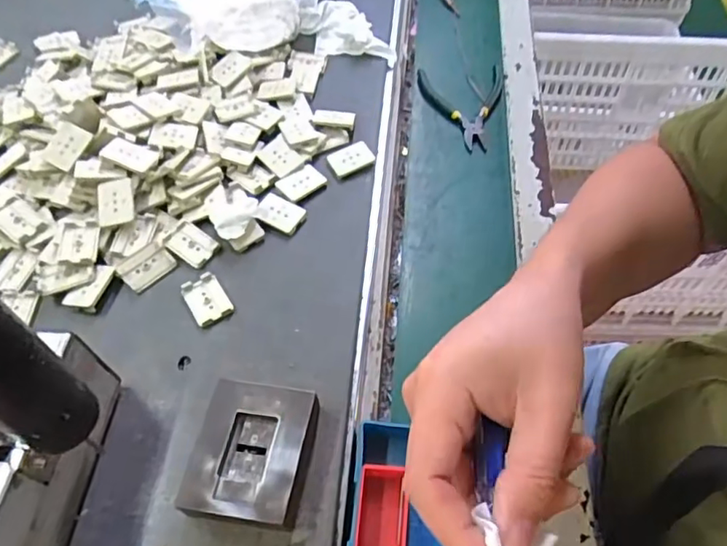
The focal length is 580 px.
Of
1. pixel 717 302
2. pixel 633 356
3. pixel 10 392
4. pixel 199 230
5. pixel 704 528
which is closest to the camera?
pixel 10 392

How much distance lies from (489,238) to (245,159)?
0.743 ft

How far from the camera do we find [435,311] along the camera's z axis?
49.0 cm

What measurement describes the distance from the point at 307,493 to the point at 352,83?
389 mm

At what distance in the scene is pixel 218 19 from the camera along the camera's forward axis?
0.560 metres

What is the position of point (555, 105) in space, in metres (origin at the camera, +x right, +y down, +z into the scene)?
(0.334, -0.292, 0.981)

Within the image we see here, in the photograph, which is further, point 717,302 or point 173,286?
point 717,302

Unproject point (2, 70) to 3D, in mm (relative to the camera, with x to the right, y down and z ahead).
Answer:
(-349, -197, 586)

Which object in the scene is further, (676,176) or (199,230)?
(199,230)

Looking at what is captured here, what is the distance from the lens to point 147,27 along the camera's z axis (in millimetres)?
599

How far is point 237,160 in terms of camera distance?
509 mm

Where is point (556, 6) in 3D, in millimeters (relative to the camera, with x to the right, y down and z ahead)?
(499, -689, 1448)

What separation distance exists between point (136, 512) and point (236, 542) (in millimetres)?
67

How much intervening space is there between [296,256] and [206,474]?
17.9 centimetres

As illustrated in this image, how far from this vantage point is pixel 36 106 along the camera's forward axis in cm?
53.2

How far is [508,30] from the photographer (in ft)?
2.181

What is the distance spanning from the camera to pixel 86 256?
1.483 ft

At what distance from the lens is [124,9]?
2.109 feet

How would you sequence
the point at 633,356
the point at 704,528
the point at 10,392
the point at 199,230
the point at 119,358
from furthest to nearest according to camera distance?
the point at 633,356
the point at 199,230
the point at 119,358
the point at 704,528
the point at 10,392

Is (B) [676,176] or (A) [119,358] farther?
(A) [119,358]

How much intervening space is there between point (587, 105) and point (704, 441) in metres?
0.750

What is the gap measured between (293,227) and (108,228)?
143mm

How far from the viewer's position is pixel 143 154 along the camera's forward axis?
489 millimetres
